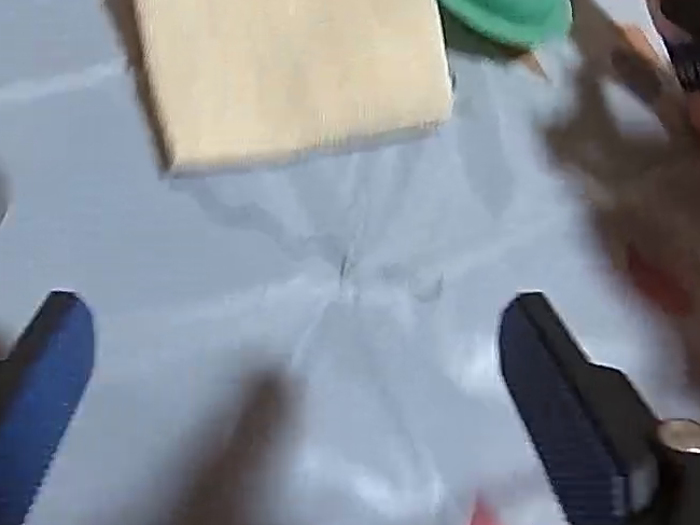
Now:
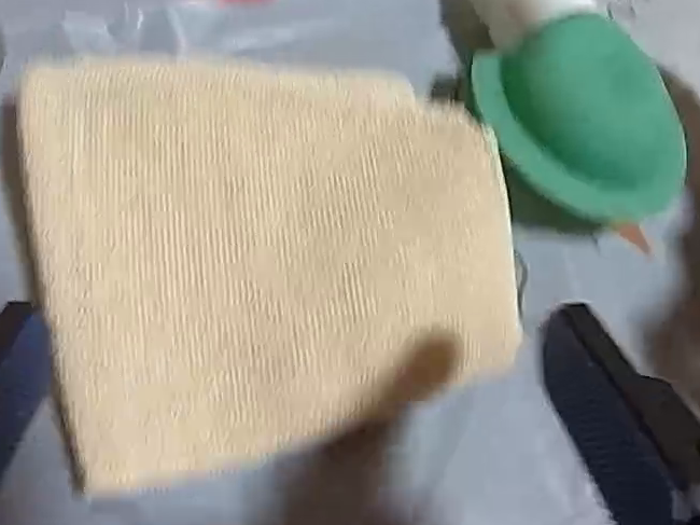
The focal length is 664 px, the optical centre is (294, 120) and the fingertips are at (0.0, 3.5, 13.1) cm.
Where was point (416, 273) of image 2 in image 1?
[382, 50]
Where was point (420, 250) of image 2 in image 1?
[384, 37]
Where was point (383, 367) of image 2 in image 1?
[365, 101]
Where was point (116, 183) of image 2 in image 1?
out of view
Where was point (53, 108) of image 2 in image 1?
out of view
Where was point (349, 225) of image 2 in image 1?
[340, 20]
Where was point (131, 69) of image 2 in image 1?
out of view
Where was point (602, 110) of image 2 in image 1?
out of view
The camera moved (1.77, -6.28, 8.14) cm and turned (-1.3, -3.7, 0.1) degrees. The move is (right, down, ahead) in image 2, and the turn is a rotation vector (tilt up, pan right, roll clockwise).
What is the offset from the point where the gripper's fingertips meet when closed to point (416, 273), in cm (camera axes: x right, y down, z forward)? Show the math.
In image 1: (382, 50)
Lens distortion: small
With the camera's turn undone = (382, 50) rotated by (1.3, 3.7, -0.1) degrees = (426, 34)
Shift in y = 34 − 273 = -239 px
Pixels from centre = 34 − 120 = -86 px
Depth = (focal length × move down − pixels from centre × move ahead) ÷ shift = (664 × (-6.28) − (-86) × 8.14) ÷ (-239) = (-4169.92 − (-700.04)) ÷ (-239) = -3469.88 ÷ (-239) = 14.5 cm
Right of the camera = (x − centre x) × depth ÷ focal length = (416 − 294) × 14.5 ÷ 664 = 2.7 cm
Down from the camera = (y − centre y) × depth ÷ focal length = (273 − 120) × 14.5 ÷ 664 = 3.3 cm
Offset = (right, down, depth) − fingertips = (2.7, 3.3, 14.5) − (0.0, 3.5, 13.1) = (2.7, -0.2, 1.4) cm
Between the fingers? maybe
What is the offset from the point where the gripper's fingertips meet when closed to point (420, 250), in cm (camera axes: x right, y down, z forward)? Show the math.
In image 1: (384, 37)
Lens distortion: small
With the camera's turn undone = (384, 37) rotated by (1.3, 3.7, -0.1) degrees = (428, 20)
Shift in y = 20 − 250 = -230 px
Pixels from centre = 20 − 120 = -100 px
Depth = (focal length × move down − pixels from centre × move ahead) ÷ shift = (664 × (-6.28) − (-100) × 8.14) ÷ (-230) = (-4169.92 − (-814)) ÷ (-230) = -3355.92 ÷ (-230) = 14.6 cm
Right of the camera = (x − centre x) × depth ÷ focal length = (420 − 294) × 14.6 ÷ 664 = 2.8 cm
Down from the camera = (y − centre y) × depth ÷ focal length = (250 − 120) × 14.6 ÷ 664 = 2.9 cm
Offset = (right, down, depth) − fingertips = (2.8, 2.9, 14.6) − (0.0, 3.5, 13.1) = (2.8, -0.6, 1.5) cm
Between the fingers? no
